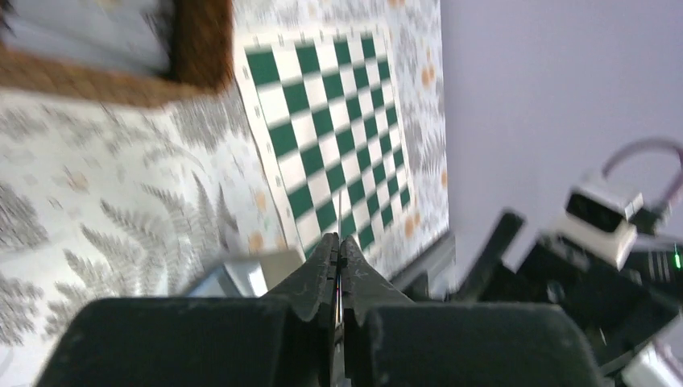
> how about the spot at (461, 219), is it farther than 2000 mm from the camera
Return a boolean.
false
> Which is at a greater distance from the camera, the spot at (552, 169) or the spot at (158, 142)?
the spot at (552, 169)
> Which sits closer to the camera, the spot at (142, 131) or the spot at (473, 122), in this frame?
the spot at (142, 131)
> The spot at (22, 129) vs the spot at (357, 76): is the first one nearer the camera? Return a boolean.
true
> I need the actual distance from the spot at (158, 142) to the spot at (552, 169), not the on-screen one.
~743 mm
